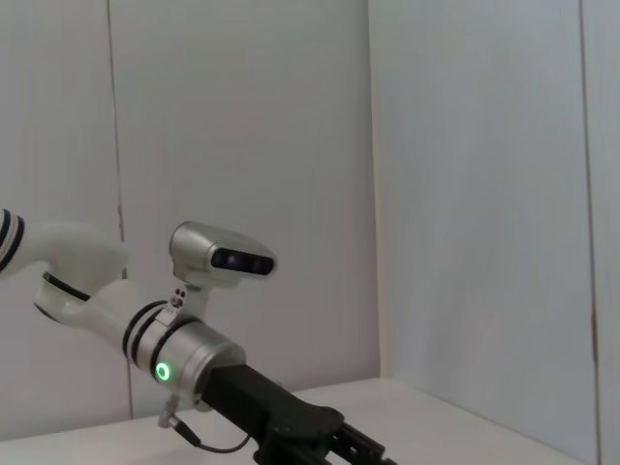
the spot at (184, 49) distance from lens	754 millimeters
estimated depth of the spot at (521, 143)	616 millimeters
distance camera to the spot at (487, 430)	660 millimeters
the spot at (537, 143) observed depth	598 millimeters
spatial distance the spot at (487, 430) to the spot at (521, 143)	317 millimeters
